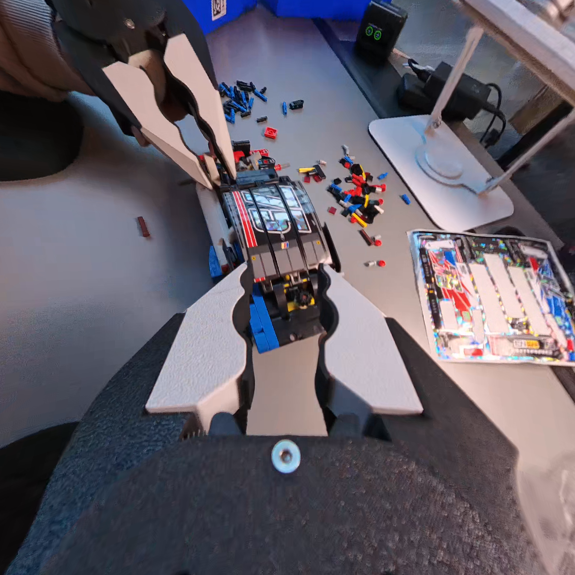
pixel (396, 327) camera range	8.8 cm
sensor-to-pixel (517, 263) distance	30.0 cm
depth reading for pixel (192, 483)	4.6 cm
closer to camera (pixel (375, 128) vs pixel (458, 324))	pixel (458, 324)
